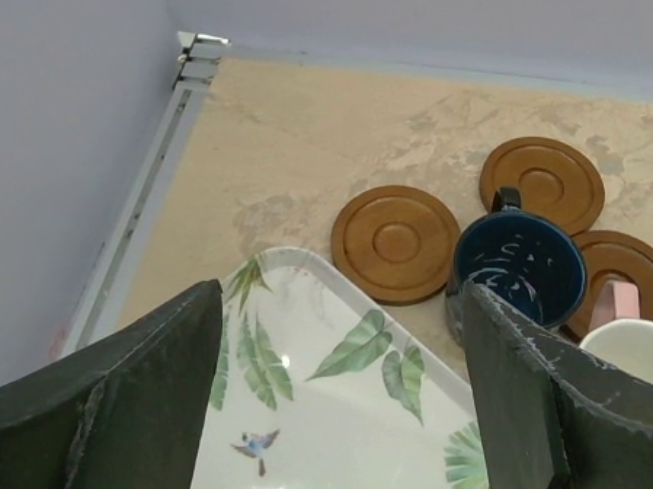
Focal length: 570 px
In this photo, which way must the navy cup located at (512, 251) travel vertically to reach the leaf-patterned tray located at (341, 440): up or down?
Down.
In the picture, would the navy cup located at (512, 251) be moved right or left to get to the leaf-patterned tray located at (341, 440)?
Left.
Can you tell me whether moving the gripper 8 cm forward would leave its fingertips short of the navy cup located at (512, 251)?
Yes.
